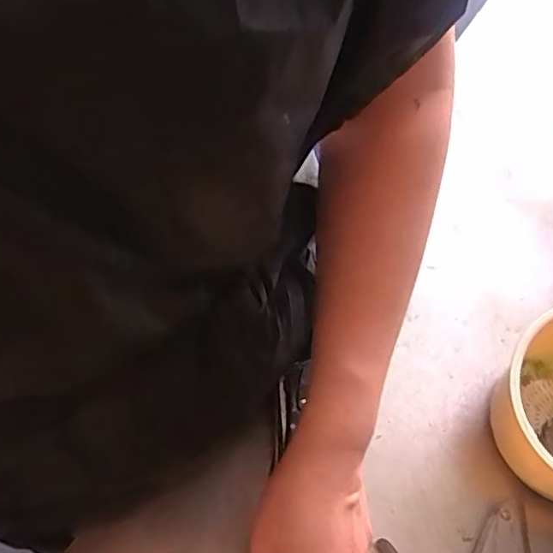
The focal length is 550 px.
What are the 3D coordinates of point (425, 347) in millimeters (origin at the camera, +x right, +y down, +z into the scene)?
(124, 60, 446)

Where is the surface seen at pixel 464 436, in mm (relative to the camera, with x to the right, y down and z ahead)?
(147, 125, 406)

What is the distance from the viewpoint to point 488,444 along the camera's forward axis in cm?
39.9

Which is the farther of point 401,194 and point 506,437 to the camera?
point 506,437

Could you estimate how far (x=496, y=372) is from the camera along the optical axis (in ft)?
1.421

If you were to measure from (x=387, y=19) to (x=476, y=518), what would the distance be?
0.326 meters

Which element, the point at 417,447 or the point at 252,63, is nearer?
the point at 252,63

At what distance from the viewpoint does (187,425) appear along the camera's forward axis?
310 mm

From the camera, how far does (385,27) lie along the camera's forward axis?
8.38 inches

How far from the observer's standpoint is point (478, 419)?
16.22 inches

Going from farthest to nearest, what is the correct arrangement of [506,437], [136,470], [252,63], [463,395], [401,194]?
[463,395] → [506,437] → [136,470] → [401,194] → [252,63]

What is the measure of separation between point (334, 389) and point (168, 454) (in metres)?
0.111

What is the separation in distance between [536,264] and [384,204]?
0.889 feet

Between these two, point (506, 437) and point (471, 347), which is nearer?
point (506, 437)

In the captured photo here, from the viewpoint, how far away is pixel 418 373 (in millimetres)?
436

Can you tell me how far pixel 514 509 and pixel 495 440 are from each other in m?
0.055

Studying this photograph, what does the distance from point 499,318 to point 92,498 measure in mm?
343

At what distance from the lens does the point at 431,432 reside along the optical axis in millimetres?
410

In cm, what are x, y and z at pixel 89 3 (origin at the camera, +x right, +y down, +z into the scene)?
(-3.8, -5.4, 12.6)

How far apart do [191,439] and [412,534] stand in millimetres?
180

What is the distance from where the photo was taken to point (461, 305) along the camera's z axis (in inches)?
18.43

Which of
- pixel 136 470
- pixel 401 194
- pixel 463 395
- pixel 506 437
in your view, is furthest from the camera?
pixel 463 395

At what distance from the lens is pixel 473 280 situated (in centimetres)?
48.2
